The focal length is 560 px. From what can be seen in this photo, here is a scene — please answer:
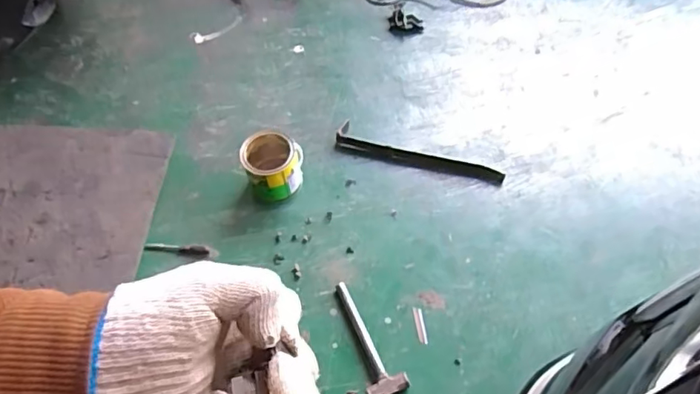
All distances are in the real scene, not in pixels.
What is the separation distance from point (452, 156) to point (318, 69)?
576 mm

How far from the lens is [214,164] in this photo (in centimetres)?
174.9

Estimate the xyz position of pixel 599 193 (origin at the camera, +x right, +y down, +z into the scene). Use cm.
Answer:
(74.5, -1.0, 166.3)

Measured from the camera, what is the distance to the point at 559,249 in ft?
5.072

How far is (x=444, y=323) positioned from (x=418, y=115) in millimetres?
705

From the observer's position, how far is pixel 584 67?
1.917 m

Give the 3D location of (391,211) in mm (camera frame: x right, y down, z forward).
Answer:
(123, 43, 1641)

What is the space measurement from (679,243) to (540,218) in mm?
376

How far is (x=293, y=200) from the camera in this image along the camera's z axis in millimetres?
1650

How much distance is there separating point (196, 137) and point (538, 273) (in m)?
1.131

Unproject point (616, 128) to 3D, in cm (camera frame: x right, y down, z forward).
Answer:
(86.4, -22.2, 180.6)

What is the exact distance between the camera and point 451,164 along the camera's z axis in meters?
1.710

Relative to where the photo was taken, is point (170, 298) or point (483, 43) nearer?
point (170, 298)

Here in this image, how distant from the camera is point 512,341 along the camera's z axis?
56.41 inches

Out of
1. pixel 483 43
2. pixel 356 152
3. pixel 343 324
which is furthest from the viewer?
pixel 483 43

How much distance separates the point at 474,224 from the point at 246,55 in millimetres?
982

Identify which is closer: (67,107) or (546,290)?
(546,290)

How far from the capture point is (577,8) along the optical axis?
2069 mm

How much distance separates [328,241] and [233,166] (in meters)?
0.396

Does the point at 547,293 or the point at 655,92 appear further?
the point at 655,92

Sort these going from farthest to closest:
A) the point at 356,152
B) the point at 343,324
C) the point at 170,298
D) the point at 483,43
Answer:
the point at 483,43 → the point at 356,152 → the point at 343,324 → the point at 170,298

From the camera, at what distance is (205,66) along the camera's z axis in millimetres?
1971

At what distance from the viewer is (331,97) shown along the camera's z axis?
74.14 inches
